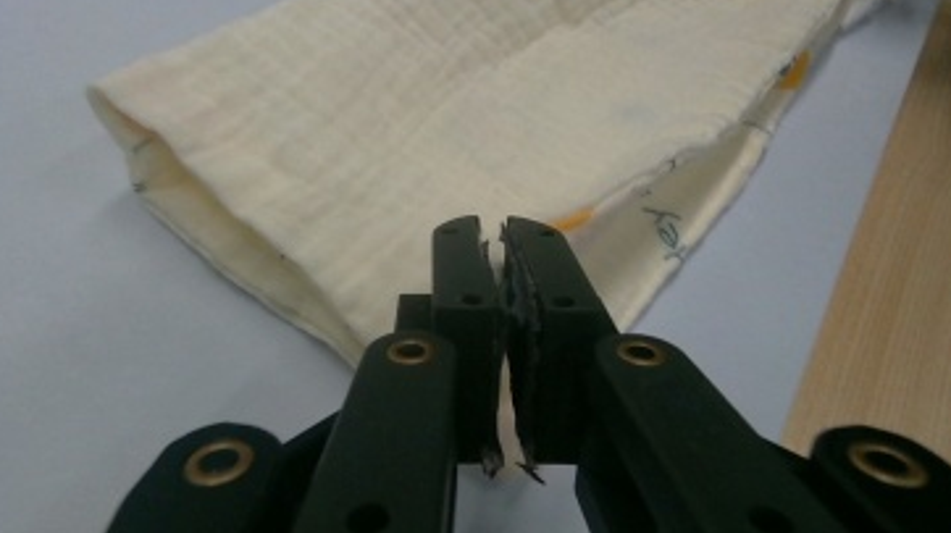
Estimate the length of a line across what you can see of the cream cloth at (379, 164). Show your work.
Physical span ≈ 19.2 cm
Edges: (130, 164), (755, 164)
Span in pixels = 755 − 130 = 625 px
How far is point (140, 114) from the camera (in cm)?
13.8
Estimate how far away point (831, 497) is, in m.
0.06
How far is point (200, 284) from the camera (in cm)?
14.2
